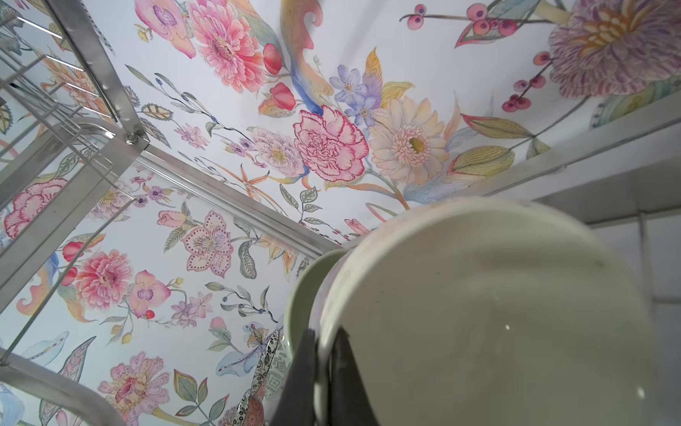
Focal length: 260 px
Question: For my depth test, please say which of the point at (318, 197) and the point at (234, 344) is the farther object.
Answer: The point at (234, 344).

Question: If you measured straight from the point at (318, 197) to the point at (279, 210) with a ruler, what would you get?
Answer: 7.5 inches.

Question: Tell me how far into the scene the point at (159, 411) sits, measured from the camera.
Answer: 23.6 inches.

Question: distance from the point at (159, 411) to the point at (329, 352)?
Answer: 30.6 inches.

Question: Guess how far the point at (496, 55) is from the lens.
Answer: 8.7 inches.

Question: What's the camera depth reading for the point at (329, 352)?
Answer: 3.2 inches.

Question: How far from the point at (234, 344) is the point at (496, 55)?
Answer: 30.7 inches.

